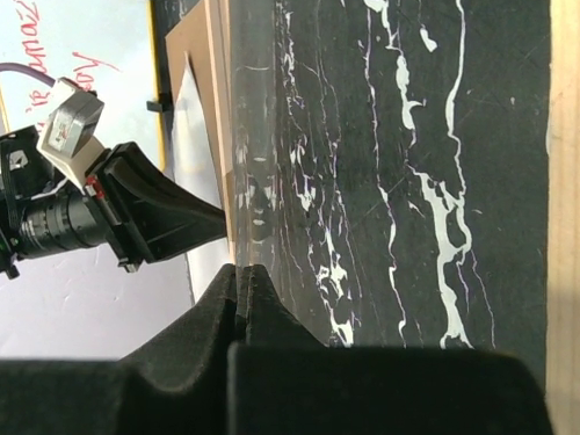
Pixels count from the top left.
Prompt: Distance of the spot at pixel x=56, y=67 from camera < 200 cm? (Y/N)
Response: Y

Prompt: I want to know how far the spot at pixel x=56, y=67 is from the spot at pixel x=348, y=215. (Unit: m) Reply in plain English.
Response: The distance from the spot at pixel x=56, y=67 to the spot at pixel x=348, y=215 is 0.639 m.

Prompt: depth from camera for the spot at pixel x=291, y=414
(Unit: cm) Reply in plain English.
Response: Along the camera's viewing axis, the spot at pixel x=291, y=414 is 3.1 cm out.

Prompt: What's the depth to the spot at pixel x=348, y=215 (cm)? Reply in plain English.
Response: The z-distance from the camera to the spot at pixel x=348, y=215 is 25.5 cm.

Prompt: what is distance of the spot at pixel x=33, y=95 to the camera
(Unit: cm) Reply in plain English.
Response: The spot at pixel x=33, y=95 is at a depth of 75.5 cm.

